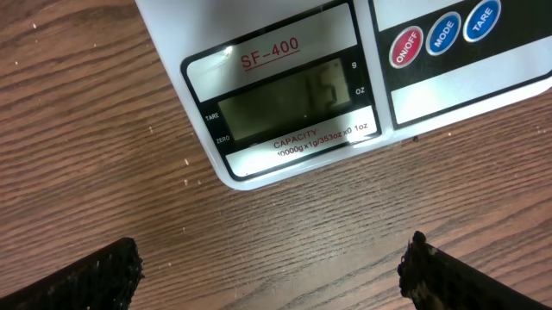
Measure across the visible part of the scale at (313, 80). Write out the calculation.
Physical span ≈ 14.6 cm
Edge pixels: (178, 94), (535, 94)
Apparent span = 535 - 178 = 357 px
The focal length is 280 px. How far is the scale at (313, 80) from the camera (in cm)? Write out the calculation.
Distance from the camera = focal length × physical span / apparent span = 280 × 14.6 / 357 = 11.5 cm
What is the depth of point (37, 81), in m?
0.128
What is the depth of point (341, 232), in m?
0.150
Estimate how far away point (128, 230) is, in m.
0.150
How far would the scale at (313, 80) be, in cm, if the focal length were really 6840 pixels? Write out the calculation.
Distance from the camera = focal length × physical span / apparent span = 6840 × 14.6 / 357 = 279.7 cm
